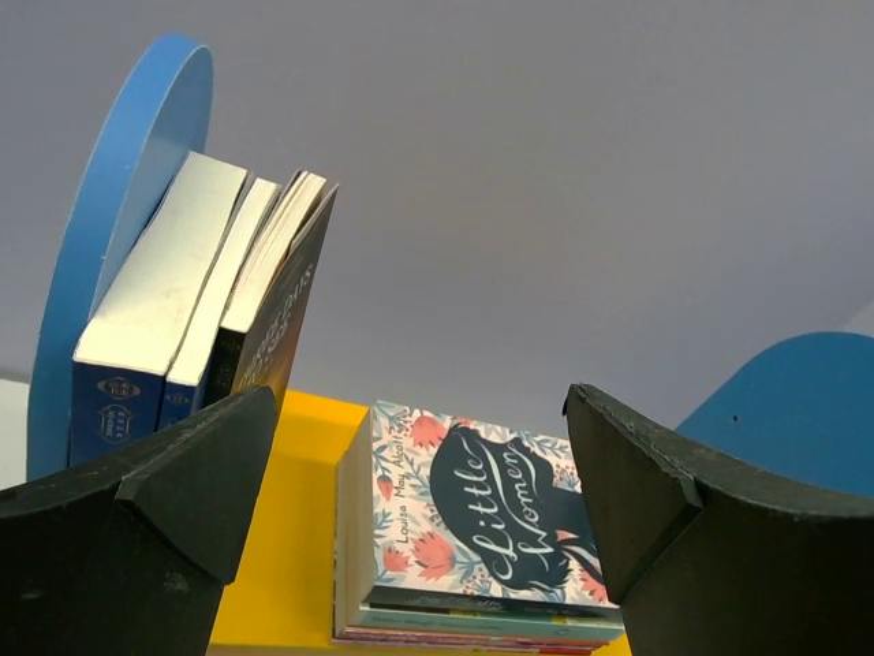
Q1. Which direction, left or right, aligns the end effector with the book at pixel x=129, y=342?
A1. left

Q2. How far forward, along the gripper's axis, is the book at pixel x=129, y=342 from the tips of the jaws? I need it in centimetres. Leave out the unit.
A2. 1.6

